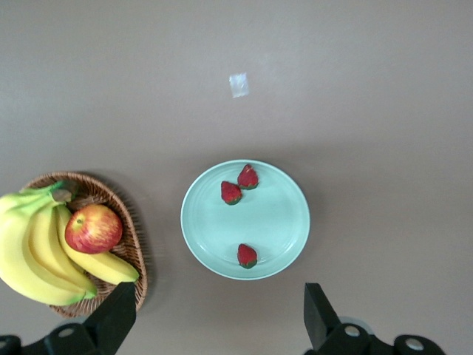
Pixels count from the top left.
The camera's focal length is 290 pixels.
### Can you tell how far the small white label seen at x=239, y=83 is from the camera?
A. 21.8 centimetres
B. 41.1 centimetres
B

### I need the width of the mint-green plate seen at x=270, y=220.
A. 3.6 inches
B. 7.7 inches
B

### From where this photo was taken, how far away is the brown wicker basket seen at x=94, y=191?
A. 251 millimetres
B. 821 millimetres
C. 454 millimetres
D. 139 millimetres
C

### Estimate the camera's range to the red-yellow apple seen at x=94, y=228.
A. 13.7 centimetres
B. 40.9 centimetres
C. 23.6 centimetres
B

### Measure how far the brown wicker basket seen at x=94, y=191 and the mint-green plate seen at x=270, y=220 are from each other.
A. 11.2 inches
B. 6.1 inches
A

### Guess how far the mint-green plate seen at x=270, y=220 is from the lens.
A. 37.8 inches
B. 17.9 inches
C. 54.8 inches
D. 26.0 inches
B

